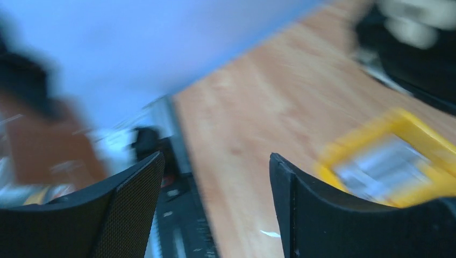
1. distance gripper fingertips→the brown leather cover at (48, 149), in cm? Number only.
21.4
